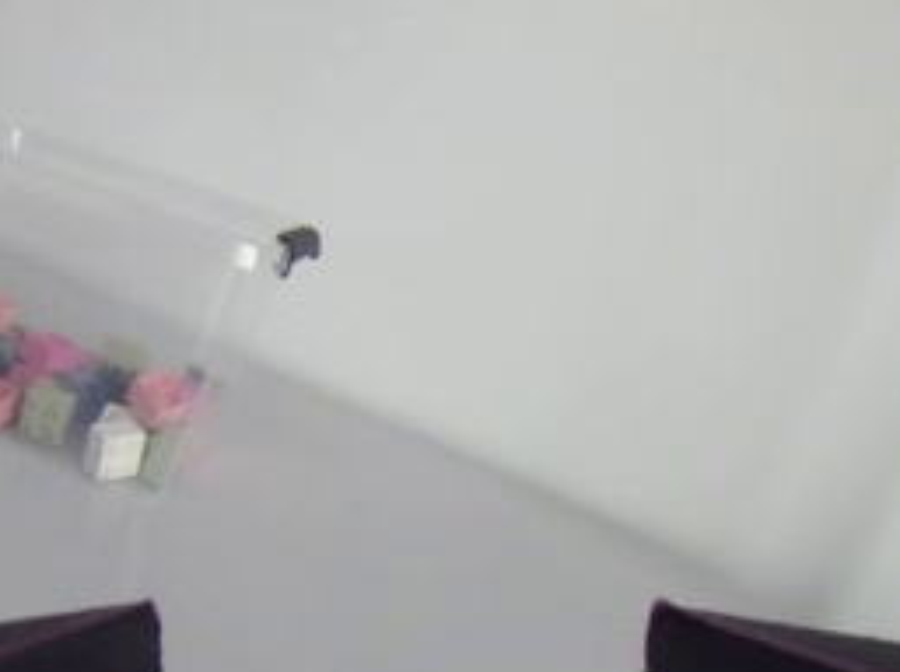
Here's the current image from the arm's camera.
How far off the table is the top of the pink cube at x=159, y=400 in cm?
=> The top of the pink cube at x=159, y=400 is 8.2 cm above the table.
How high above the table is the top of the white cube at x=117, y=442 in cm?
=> The top of the white cube at x=117, y=442 is 4.5 cm above the table.
